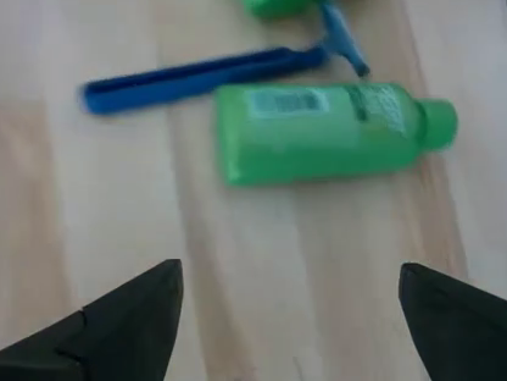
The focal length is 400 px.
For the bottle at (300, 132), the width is 3.4 cm.
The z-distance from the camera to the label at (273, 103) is 14.2 cm.
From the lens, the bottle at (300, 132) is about 14.2 cm away.
